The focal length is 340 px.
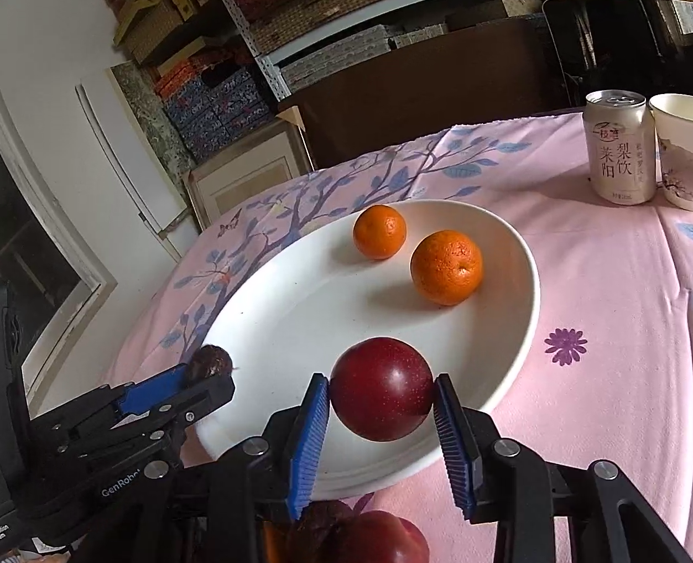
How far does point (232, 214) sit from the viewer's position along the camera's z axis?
644 mm

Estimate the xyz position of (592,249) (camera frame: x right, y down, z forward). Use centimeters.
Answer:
(17.4, -2.6, 19.7)

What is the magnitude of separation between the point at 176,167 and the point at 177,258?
16.77 inches

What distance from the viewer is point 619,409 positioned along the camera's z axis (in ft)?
0.385

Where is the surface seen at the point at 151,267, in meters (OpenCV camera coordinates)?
(-0.836, -0.068, 1.289)

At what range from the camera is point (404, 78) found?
0.911 m

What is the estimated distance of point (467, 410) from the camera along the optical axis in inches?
3.54

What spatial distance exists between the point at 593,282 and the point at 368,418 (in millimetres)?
171

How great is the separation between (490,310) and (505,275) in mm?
24

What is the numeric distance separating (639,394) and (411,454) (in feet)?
0.394

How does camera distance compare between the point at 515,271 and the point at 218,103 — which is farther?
the point at 218,103

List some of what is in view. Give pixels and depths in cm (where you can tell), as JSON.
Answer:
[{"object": "drink can", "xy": [619, 147], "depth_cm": 18.1}, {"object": "paper cup", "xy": [688, 150]}, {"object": "red plum", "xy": [381, 388], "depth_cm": 11.3}]

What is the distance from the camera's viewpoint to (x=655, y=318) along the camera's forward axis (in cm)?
13.5

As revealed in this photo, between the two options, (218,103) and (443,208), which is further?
(218,103)

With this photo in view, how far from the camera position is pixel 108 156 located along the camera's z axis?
1.095 meters

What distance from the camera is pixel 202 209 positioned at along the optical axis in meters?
1.400

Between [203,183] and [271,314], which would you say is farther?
[203,183]

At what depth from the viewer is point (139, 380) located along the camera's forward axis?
34.7 cm
